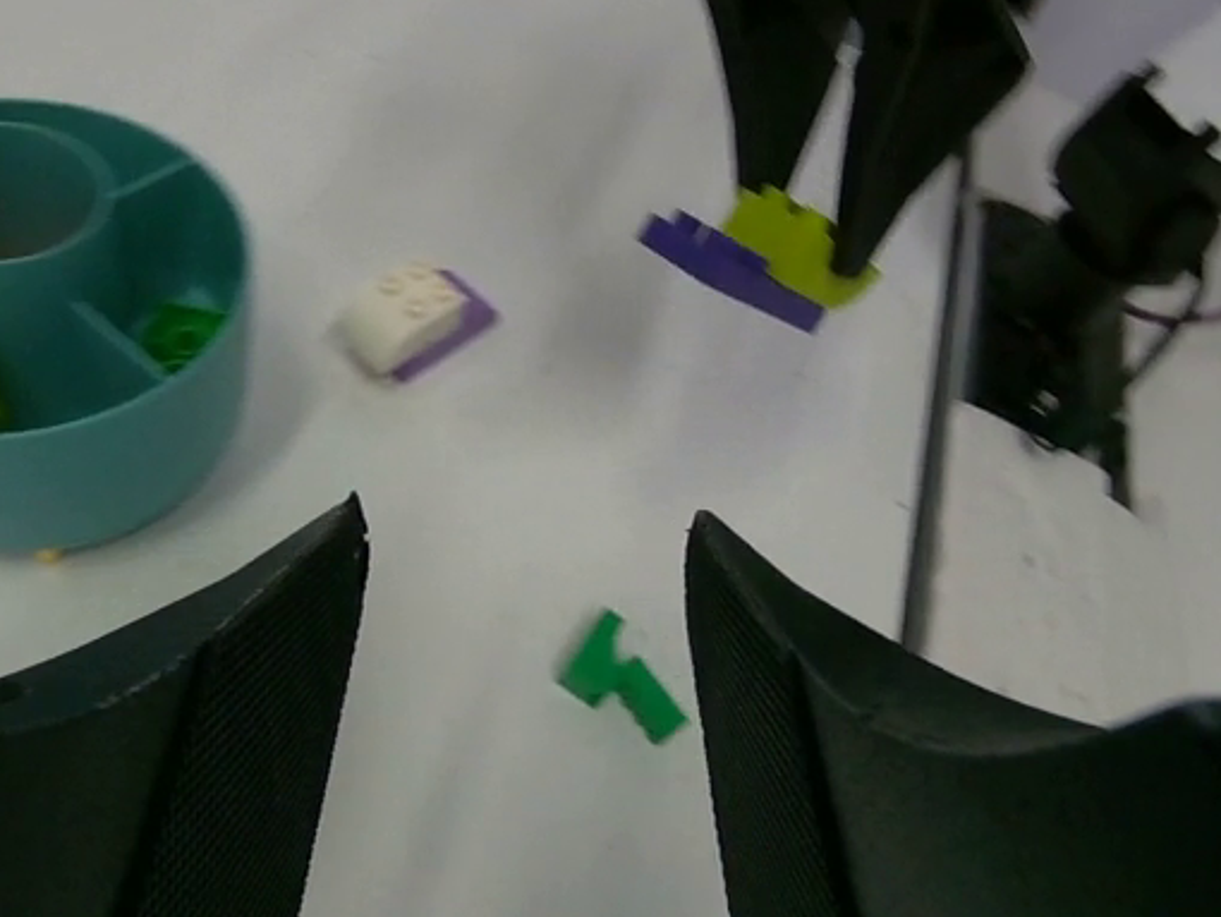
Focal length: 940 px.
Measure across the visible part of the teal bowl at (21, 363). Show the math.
Real size ≈ 16.4 cm
Edges: (21, 101), (21, 551)
Size in pixels = 551 - 101 = 450 px
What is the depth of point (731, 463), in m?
0.449
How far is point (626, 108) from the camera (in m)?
0.597
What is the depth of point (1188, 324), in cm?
62.8
